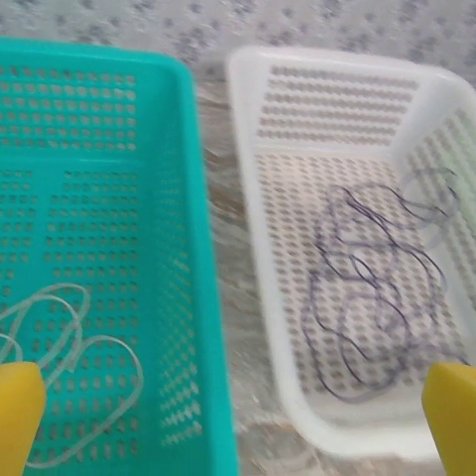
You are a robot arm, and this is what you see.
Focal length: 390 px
> In the image, does the gripper appear to the left of the teal basket near 54,159?
no
> If the white basket near 324,119 stays put, which way does the teal basket near 54,159 go to reach it, right or left?
right
> Picture the gripper moving 58 centimeters forward the way it points: would its fingertips end up short of the teal basket near 54,159?
no
